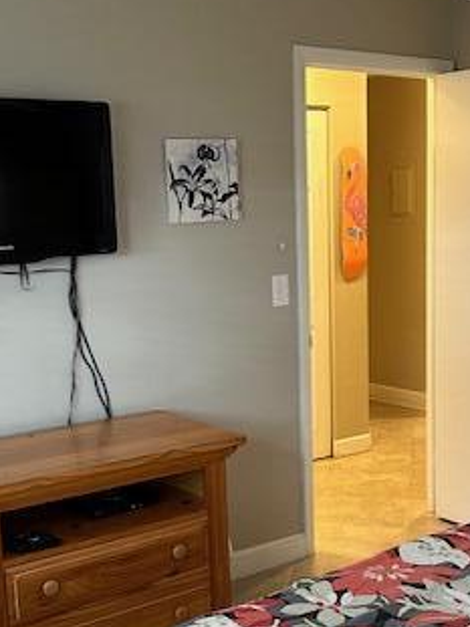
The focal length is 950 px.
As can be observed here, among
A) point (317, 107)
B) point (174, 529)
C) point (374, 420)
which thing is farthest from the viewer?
point (374, 420)

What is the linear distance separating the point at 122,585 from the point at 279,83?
6.73 feet

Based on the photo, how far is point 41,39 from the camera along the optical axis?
3280mm

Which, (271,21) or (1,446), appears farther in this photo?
(271,21)

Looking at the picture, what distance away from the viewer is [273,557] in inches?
156

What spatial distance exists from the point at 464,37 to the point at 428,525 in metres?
2.26

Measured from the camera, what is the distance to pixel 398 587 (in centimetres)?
201

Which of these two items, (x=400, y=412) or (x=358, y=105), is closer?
(x=358, y=105)

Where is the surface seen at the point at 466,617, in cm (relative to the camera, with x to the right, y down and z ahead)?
(46, 61, 184)

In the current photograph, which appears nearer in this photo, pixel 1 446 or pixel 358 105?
pixel 1 446

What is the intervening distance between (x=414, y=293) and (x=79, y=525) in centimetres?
451

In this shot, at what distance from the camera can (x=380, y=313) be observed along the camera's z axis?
7.37 metres

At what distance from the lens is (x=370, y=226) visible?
24.2 ft

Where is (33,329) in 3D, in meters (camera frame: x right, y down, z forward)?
(-0.68, 0.06, 3.31)

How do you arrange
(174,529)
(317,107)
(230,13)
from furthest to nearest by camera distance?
(317,107) > (230,13) > (174,529)

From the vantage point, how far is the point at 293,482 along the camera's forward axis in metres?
4.02

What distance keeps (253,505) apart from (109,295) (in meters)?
1.09

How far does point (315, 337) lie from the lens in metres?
5.71

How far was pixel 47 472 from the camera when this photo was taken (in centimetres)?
275

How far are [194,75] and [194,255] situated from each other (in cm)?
67

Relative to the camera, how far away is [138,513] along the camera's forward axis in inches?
120

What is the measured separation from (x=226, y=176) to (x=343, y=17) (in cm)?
90

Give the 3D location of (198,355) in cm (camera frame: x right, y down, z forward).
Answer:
(-14, 17, 371)
